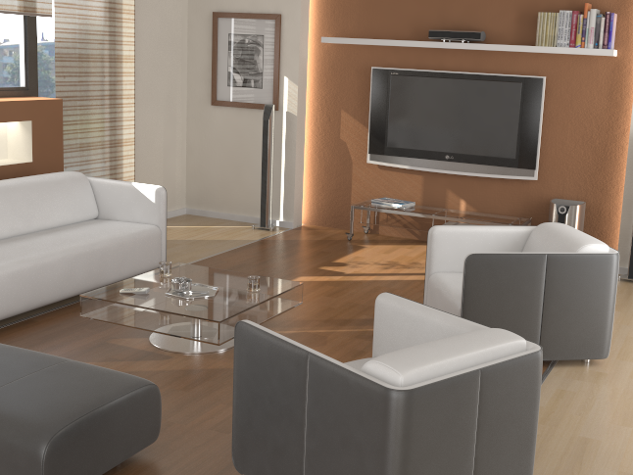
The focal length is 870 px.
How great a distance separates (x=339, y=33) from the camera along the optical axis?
8.02 m

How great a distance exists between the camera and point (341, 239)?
7.90 m

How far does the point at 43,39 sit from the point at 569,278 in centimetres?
476

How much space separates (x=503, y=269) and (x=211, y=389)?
164cm

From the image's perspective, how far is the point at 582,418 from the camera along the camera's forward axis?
13.5 ft

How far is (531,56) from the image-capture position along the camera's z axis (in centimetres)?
725

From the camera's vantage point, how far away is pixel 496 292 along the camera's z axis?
461 centimetres

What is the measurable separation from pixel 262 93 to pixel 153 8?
48.7 inches

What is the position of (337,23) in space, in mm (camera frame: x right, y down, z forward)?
(197, -1982, 8014)

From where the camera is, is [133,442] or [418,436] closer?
[418,436]

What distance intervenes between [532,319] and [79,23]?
4.52m

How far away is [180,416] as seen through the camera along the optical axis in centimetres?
404

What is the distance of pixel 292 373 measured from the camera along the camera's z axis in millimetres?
3066

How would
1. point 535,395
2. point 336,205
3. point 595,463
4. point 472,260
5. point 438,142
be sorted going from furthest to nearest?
1. point 336,205
2. point 438,142
3. point 472,260
4. point 595,463
5. point 535,395

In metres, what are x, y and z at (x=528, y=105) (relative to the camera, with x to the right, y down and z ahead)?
(1.80, -1.12, 7.24)

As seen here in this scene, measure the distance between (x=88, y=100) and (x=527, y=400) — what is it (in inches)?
210

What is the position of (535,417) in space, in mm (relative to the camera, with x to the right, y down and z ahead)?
(791, 652, 3113)

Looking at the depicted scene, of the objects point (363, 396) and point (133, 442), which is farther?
point (133, 442)

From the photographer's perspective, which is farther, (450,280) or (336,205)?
(336,205)

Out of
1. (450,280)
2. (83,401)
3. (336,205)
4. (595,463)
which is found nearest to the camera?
(83,401)

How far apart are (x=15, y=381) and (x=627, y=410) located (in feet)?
9.24

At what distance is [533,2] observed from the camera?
282 inches

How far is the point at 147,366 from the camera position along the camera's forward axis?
465 centimetres
